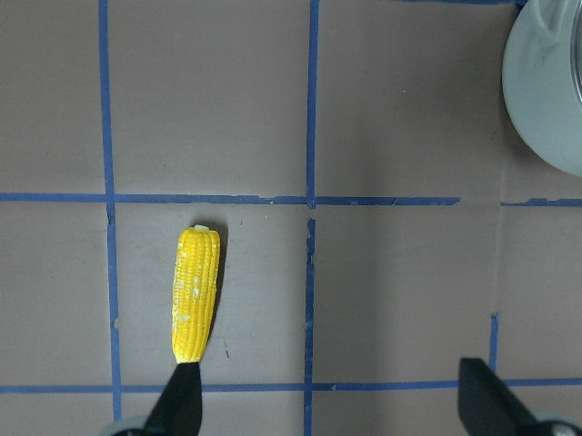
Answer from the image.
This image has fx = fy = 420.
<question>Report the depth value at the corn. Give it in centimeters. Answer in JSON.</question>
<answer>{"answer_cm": 46.9}</answer>
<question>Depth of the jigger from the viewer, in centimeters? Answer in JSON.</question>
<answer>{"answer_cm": null}</answer>
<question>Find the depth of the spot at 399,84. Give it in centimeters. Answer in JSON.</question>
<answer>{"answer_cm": 49.7}</answer>
